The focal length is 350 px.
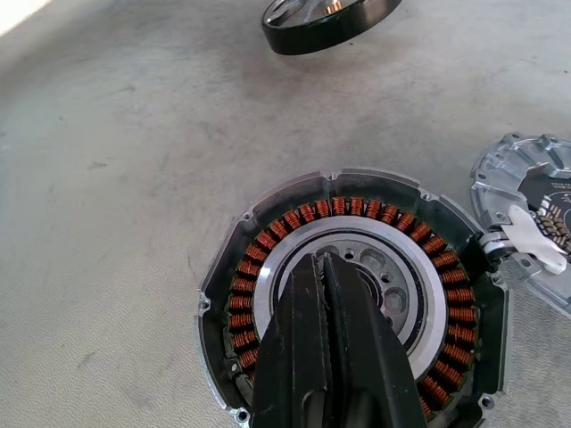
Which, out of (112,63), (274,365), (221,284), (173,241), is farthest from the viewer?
(112,63)

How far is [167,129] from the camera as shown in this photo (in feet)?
0.687

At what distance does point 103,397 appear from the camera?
13.6 centimetres

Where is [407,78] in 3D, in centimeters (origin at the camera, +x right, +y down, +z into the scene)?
(7.0, -7.4, 19.2)

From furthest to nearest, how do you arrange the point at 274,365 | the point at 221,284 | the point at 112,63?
1. the point at 112,63
2. the point at 221,284
3. the point at 274,365

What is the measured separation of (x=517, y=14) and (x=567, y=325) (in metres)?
0.179

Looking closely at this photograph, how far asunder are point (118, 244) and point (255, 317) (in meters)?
0.098

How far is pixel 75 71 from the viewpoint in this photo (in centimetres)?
26.4

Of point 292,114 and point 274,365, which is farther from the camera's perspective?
point 292,114

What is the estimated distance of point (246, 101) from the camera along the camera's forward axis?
8.14 inches

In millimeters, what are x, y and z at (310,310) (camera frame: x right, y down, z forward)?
(6, 20, 71)

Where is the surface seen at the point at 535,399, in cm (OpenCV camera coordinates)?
(8.1, 5.9, 10.9)

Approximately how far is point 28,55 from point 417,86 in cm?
30.8

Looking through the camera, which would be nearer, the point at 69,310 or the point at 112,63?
the point at 69,310

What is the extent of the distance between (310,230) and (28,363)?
5.20 inches

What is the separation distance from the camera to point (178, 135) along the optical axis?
0.205 meters

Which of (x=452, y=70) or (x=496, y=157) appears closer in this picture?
(x=496, y=157)

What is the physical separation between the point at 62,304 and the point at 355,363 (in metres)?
0.150

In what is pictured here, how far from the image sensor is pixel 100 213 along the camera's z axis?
0.185 metres

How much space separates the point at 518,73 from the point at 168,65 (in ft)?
0.701

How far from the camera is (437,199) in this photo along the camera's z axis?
4.72 inches

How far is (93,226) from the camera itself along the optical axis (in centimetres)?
18.2

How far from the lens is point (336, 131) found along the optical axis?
18.2 cm
